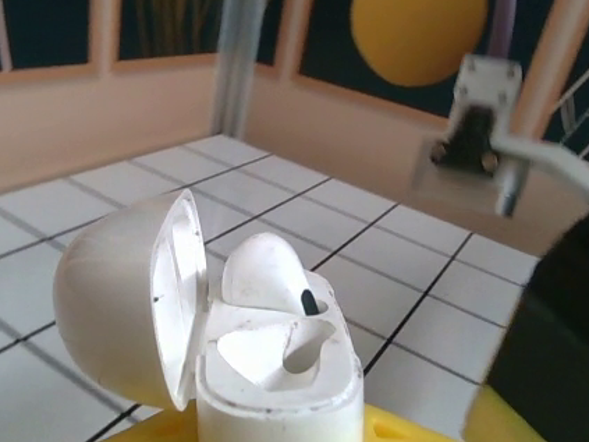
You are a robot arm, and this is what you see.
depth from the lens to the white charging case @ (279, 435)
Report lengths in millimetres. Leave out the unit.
56
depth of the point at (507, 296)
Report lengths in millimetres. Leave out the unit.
568
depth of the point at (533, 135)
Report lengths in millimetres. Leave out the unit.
702
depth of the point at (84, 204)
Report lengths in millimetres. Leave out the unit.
561
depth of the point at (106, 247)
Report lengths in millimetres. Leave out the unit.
63
